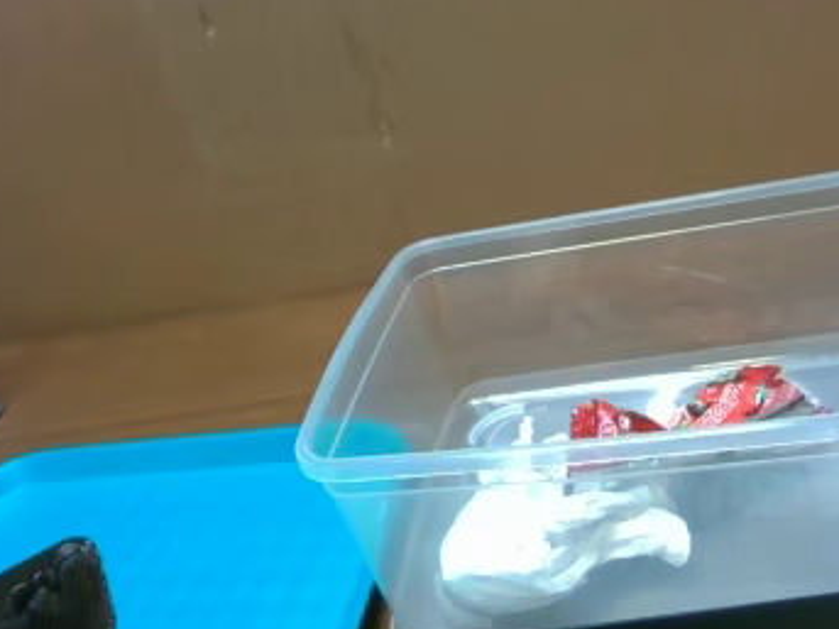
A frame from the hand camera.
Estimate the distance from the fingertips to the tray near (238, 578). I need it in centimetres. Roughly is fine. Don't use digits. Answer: Thirty-two centimetres.
